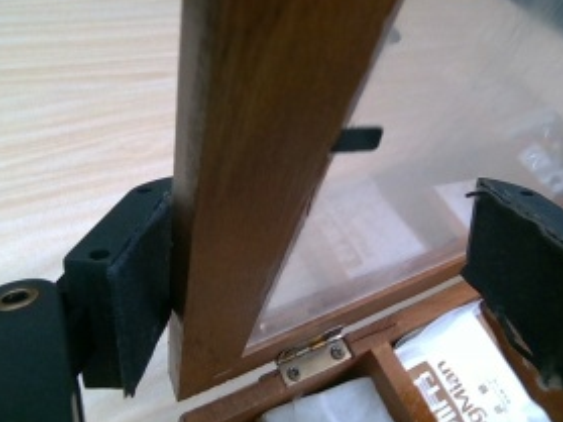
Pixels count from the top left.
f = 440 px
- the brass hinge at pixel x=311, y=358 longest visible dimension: 2.3cm.
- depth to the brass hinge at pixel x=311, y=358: 13.7cm.
